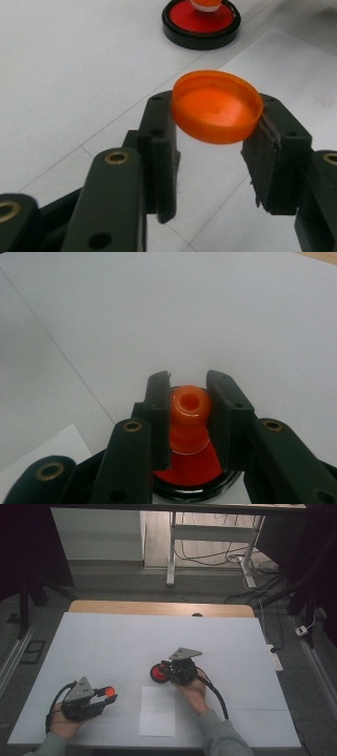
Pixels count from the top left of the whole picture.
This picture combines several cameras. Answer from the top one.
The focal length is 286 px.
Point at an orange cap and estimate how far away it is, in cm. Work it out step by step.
Position in the image: (217, 105)
Edge pixels: (172, 106), (262, 106)
Span in the image = 262 - 172 = 90 px
True span ≈ 3.2 cm
Distance = focal length · true span / span in the image = 286 · 3.2 / 90 = 10.2 cm
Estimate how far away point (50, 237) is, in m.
0.067
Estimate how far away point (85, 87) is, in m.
0.211
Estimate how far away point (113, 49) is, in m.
0.237
